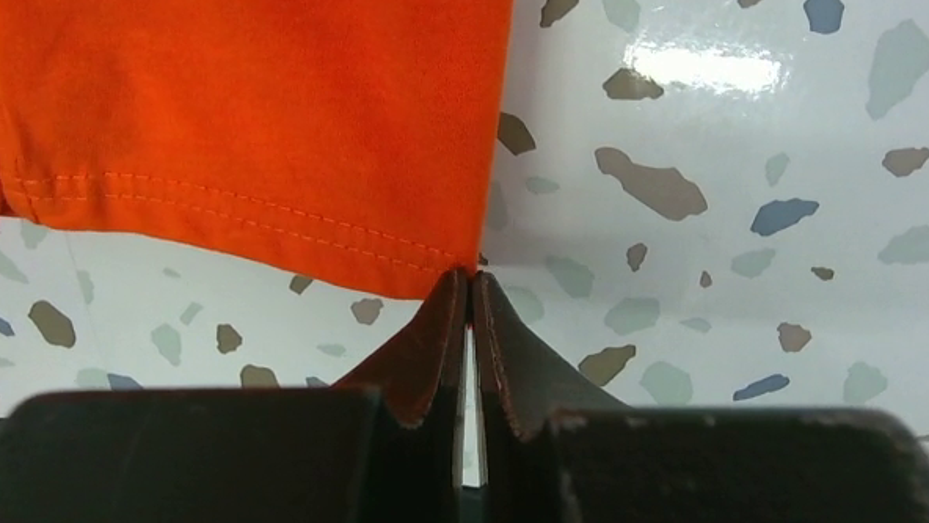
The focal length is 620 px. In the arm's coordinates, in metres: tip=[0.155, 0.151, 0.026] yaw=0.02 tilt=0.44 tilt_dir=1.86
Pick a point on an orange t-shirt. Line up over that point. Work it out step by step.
Orange t-shirt: at (234, 35)
Spot straight below the gripper: (479, 248)
Error right in the picture ≈ -0.054 m
Error up in the picture ≈ 0.057 m
Picture right, in the arm's axes = (cos(yaw), sin(yaw)) = (cos(0.02), sin(0.02)) = (1.000, 0.020)
Picture up, in the arm's axes = (-sin(yaw), cos(yaw)) = (-0.020, 1.000)
Move = error right × picture right + error up × picture up = -0.054 × (1.000, 0.020) + 0.057 × (-0.020, 1.000) = (-0.055, 0.056) m
Goal = tip + move = (0.155, 0.151) + (-0.055, 0.056) = (0.100, 0.207) m
Distance to move = √((-0.055)² + 0.056²) = 0.078 m
Already lined up (within 0.02 m)? 0.078 ≥ 0.02, so no
